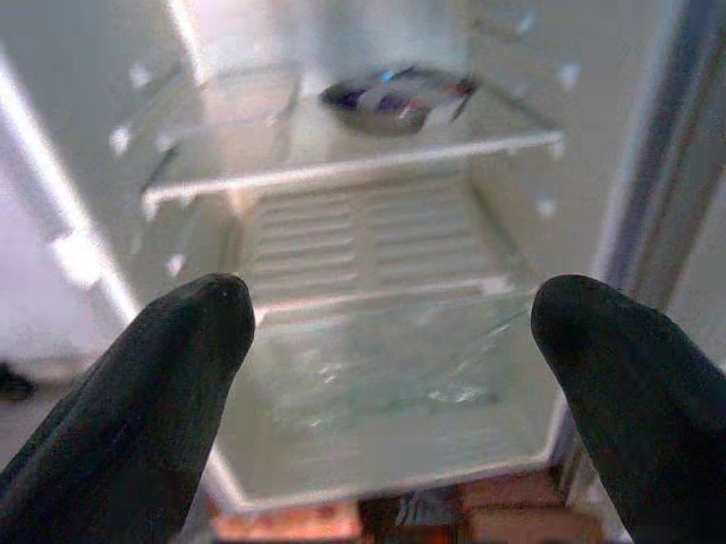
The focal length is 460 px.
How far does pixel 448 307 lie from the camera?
20.26 inches

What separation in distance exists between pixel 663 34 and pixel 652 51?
0.01m

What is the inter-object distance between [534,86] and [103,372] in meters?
0.45

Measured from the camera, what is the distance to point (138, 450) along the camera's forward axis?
60mm

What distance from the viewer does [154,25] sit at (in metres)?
0.44

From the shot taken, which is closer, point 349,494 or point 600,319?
point 600,319

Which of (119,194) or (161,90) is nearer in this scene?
(119,194)

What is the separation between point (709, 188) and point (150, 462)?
363 mm

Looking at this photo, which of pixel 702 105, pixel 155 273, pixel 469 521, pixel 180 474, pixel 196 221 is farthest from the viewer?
pixel 469 521

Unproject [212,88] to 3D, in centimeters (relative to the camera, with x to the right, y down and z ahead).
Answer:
(-18.3, -21.8, 55.1)

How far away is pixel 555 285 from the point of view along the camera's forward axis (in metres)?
0.10

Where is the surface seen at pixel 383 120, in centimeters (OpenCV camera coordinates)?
(1.6, -13.6, 41.6)

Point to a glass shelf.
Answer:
(352, 159)

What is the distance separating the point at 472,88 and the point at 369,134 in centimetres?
10.3

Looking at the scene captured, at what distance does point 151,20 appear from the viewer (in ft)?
1.41

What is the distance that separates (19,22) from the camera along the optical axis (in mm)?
254

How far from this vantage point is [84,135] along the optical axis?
0.993ft

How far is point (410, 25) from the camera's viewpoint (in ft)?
1.77

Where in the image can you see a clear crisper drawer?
[386,363]
